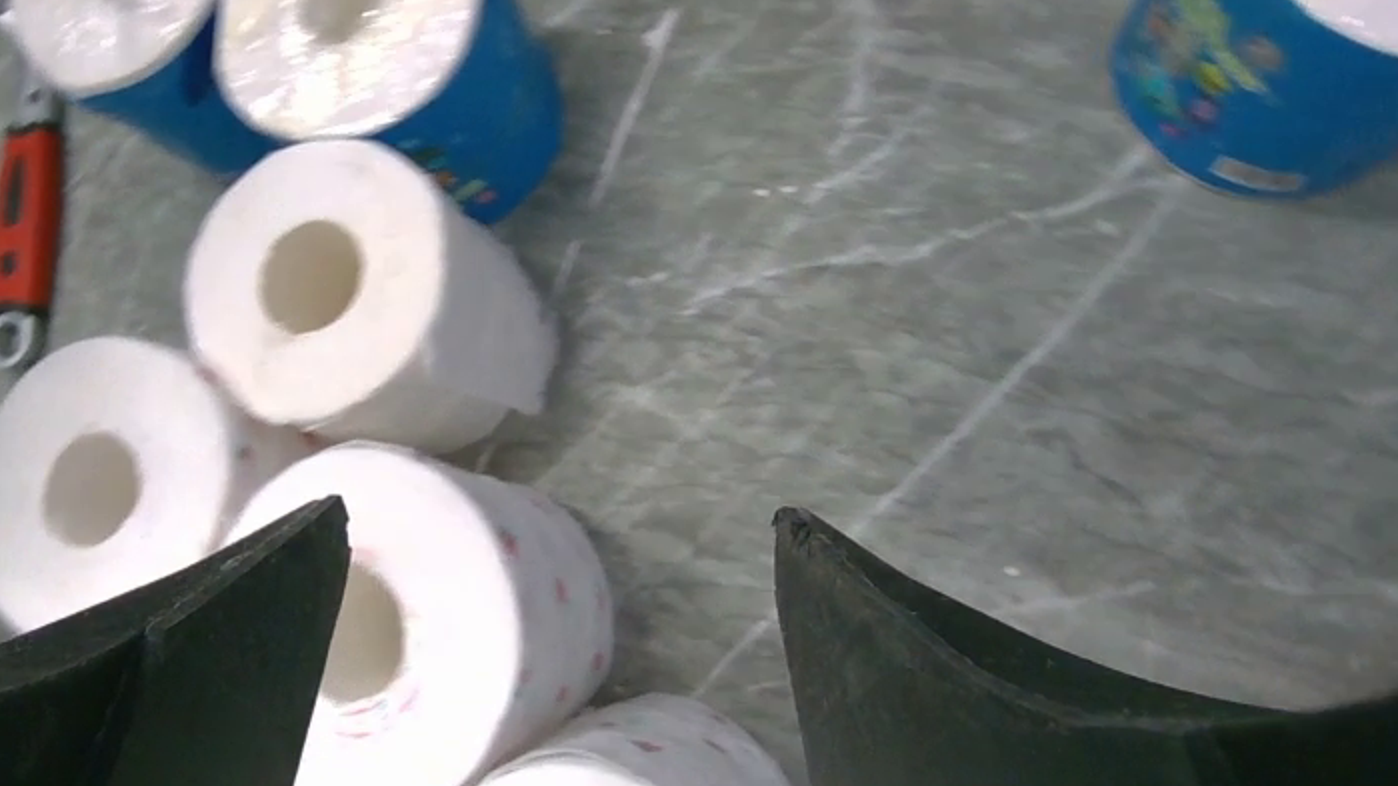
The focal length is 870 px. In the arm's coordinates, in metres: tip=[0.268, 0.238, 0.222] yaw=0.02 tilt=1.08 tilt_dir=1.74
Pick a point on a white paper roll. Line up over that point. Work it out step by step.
White paper roll: at (475, 621)
Where the gripper would land: (727, 553)
Gap right in the image ≈ -0.056 m
Gap up in the image ≈ -0.022 m
Image right, in the arm's axes = (cos(yaw), sin(yaw)) = (cos(0.02), sin(0.02)) = (1.000, 0.020)
Image up, in the arm's axes = (-sin(yaw), cos(yaw)) = (-0.020, 1.000)
Move = gap right · image right + gap up · image up = -0.056 · (1.000, 0.020) + (-0.022) · (-0.020, 1.000) = (-0.056, -0.023) m
New position = tip + move = (0.268, 0.238) + (-0.056, -0.023) = (0.212, 0.215) m
Distance to move = √((-0.056)² + (-0.023)²) = 0.061 m
Lined up before the move (within 0.02 m)? 0.061 ≥ 0.02, so no
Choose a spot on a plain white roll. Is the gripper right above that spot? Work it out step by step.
Plain white roll: at (121, 465)
Where the gripper would land: (727, 553)
Gap right in the image ≈ -0.189 m
Gap up in the image ≈ 0.029 m
Image right, in the arm's axes = (cos(yaw), sin(yaw)) = (cos(0.02), sin(0.02)) = (1.000, 0.020)
Image up, in the arm's axes = (-sin(yaw), cos(yaw)) = (-0.020, 1.000)
Move = gap right · image right + gap up · image up = -0.189 · (1.000, 0.020) + 0.029 · (-0.020, 1.000) = (-0.190, 0.025) m
New position = tip + move = (0.268, 0.238) + (-0.190, 0.025) = (0.078, 0.263) m
Distance to move = √((-0.190)² + 0.025²) = 0.192 m
Lined up (within 0.02 m)? 0.192 ≥ 0.02, so no
